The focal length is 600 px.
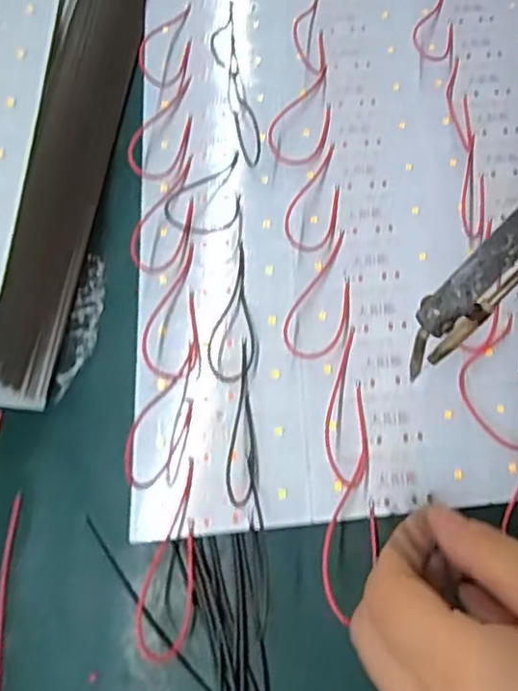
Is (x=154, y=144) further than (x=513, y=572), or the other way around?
(x=154, y=144)

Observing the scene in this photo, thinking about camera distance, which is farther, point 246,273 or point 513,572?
point 246,273

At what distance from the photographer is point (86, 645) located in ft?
0.84

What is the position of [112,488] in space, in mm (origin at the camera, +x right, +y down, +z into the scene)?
(-56, 53, 268)

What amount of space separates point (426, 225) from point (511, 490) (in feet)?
0.38

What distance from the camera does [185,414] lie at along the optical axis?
268 millimetres

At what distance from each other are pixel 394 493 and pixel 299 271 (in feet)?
0.33

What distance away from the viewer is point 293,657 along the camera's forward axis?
0.25 m

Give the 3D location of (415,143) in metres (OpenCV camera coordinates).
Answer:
(0.076, -0.099, 0.275)

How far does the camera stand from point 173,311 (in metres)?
0.27

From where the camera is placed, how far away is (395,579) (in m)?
0.21

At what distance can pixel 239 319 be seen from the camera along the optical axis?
10.64 inches

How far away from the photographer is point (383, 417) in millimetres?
257

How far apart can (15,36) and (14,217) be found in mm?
82

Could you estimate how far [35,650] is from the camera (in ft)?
0.85

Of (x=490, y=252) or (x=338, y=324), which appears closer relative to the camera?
(x=490, y=252)

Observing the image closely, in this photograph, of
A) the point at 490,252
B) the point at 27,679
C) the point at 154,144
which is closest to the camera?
the point at 490,252

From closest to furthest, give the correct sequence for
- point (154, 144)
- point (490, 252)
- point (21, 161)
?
1. point (490, 252)
2. point (21, 161)
3. point (154, 144)

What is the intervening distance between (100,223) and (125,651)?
0.562 feet

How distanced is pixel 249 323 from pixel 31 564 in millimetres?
121

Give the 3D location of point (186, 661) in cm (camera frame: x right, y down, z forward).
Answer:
(-2.3, 11.0, 25.3)

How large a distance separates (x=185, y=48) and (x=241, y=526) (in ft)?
0.74

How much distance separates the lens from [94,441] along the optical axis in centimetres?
27.1
